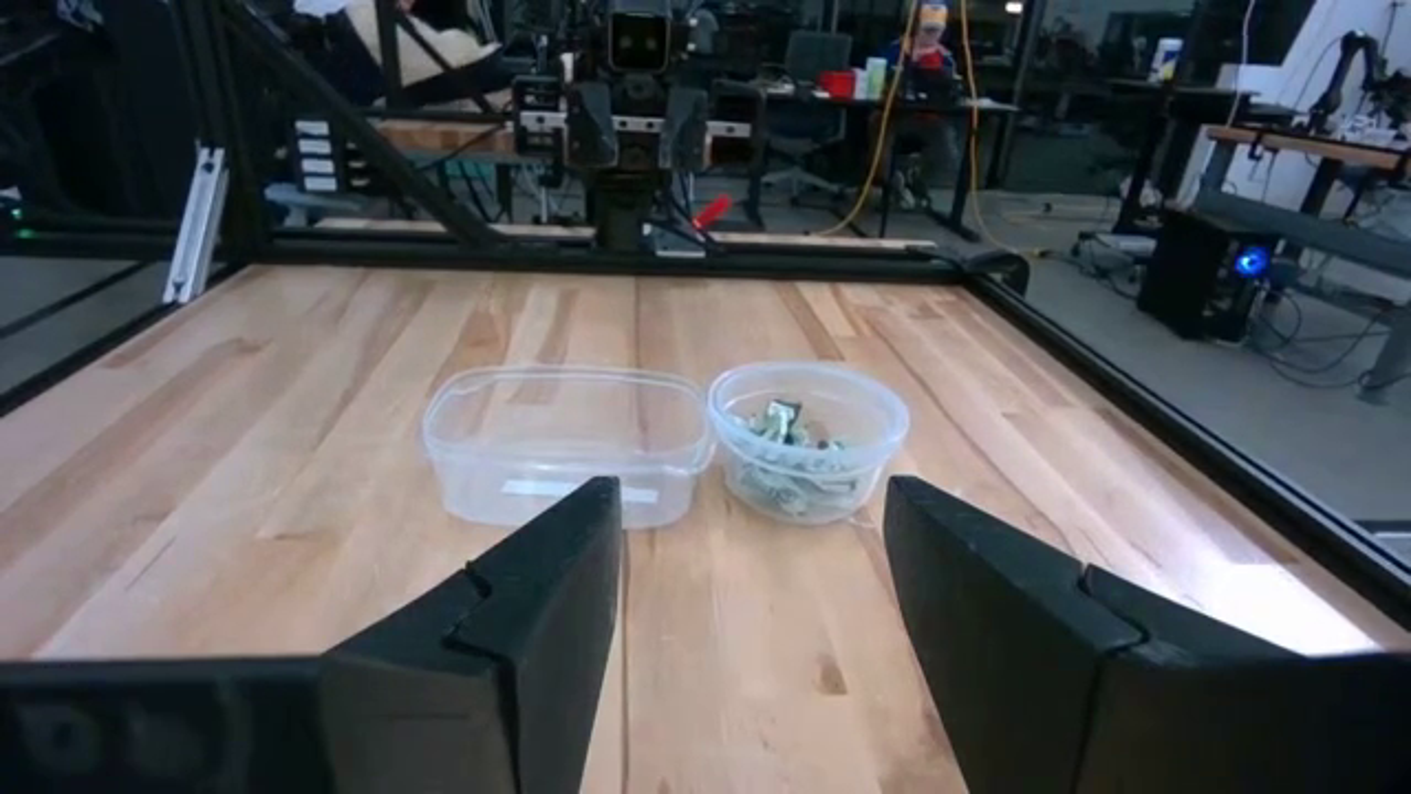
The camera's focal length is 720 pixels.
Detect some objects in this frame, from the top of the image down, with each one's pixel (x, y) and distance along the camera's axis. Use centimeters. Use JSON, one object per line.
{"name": "black office chair", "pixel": [796, 129], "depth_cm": 358.9}
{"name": "black computer tower", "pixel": [1191, 281], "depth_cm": 287.6}
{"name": "round clear plastic bowl", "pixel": [845, 404], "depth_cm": 41.1}
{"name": "round clear plastic bowl", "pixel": [503, 446], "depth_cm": 42.0}

